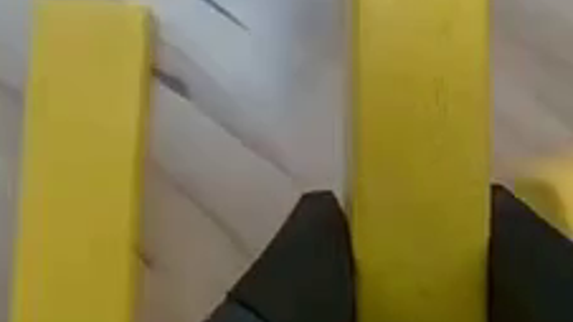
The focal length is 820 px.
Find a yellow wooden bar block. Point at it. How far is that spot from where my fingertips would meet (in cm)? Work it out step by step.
Where the fingertips would meet: pixel (383, 232), depth ≈ 10.9 cm
Yellow wooden bar block: pixel (419, 36), depth ≈ 9.1 cm
Forward = object depth - fingertip depth = 9.1 - 10.9 = -1.8 cm
Right of the fingertips ≈ 0.2 cm
Down from the fingertips ≈ -2.5 cm
Distance = √(forward² + right² + down²) = √((-1.8)² + 0.2² + (-2.5)²) = 3.1 cm
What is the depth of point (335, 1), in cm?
19.7
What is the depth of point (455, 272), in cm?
8.7
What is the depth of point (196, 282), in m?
0.191
